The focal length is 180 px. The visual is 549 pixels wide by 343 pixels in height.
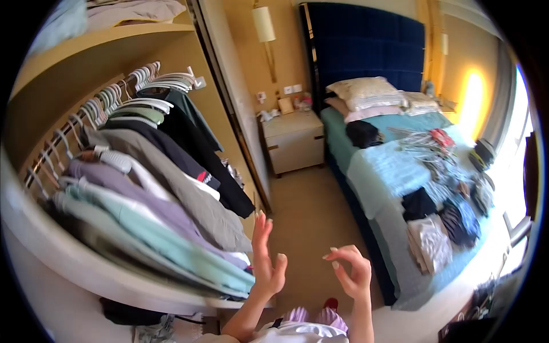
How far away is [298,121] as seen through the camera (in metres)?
1.79

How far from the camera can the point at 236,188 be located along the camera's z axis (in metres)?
0.82

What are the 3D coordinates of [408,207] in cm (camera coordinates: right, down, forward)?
(81.9, 18.1, 77.0)

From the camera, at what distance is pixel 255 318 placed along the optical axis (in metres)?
0.30

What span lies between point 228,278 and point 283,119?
1.64m

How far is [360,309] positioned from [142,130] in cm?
61.6

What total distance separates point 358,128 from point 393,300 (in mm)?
1347

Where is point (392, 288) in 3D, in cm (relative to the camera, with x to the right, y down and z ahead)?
(82.1, 73.8, 75.8)

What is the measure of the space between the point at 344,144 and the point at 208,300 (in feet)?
4.51

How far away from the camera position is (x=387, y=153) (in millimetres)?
1100

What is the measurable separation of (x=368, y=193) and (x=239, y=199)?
854mm

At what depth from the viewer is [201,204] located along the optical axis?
412 millimetres

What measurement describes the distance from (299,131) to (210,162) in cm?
119.5

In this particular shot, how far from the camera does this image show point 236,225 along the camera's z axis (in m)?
0.61

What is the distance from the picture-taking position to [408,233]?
0.69 meters

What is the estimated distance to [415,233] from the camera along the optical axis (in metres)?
0.64

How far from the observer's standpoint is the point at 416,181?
0.87m

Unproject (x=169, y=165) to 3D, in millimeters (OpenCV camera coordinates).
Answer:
(-231, -24, 370)
